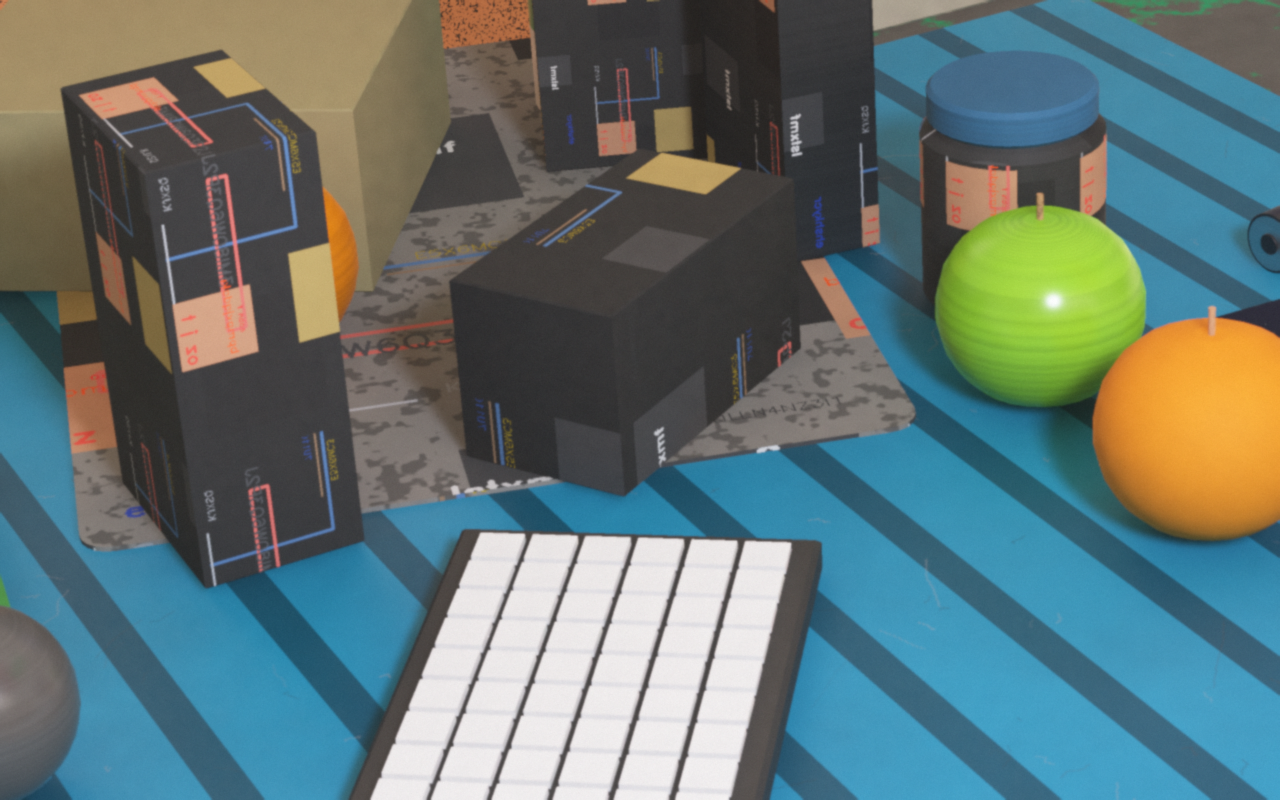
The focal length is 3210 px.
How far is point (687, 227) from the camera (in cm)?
121.3
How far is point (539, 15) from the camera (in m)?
1.418
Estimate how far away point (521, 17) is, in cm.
184.6
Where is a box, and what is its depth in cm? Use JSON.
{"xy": [627, 319], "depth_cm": 116.1}
